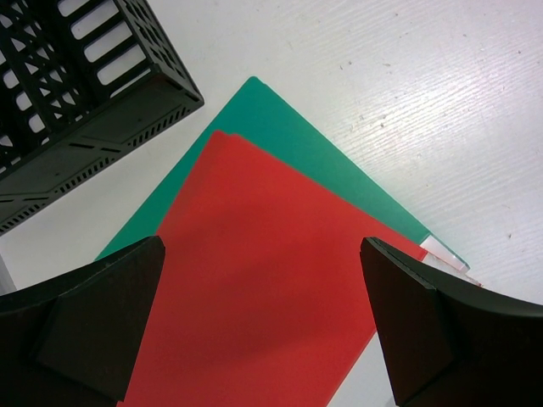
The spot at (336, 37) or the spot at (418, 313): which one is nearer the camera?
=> spot at (418, 313)
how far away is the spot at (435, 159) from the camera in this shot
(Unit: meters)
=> 0.272
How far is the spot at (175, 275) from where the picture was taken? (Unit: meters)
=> 0.294
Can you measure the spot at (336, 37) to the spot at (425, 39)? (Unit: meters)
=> 0.071
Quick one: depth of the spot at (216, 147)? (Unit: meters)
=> 0.290
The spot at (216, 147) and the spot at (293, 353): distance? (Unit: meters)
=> 0.185
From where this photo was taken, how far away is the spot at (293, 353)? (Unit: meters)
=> 0.271
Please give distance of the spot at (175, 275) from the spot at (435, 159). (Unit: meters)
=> 0.243
